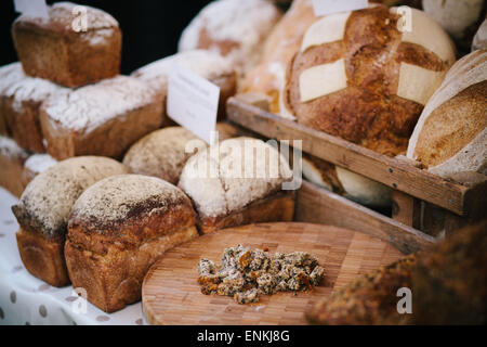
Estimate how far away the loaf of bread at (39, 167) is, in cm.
110.6
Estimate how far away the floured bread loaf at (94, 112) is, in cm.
107.8
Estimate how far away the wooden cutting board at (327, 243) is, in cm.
90.8
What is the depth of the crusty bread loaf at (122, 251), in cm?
91.9
